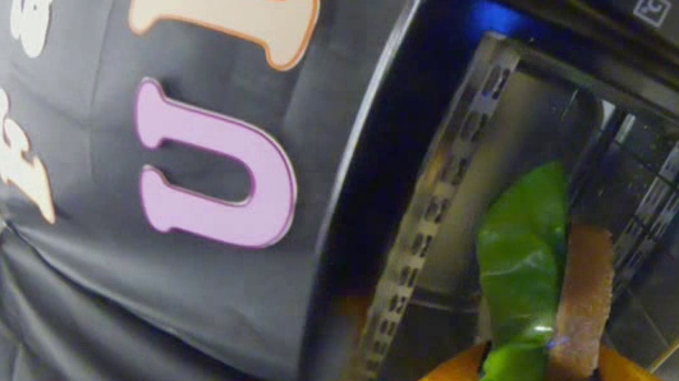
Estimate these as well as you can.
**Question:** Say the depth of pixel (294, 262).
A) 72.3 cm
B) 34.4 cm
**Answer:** A)

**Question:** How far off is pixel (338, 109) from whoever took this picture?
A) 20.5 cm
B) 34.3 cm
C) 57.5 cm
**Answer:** C)

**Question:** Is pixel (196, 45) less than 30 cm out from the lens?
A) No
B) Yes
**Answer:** A)

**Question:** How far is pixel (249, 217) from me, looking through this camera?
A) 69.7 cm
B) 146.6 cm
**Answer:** A)

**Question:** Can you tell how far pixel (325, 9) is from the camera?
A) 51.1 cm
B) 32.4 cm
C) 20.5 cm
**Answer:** A)

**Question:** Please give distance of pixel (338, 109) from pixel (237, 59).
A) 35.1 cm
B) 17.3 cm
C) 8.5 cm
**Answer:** B)

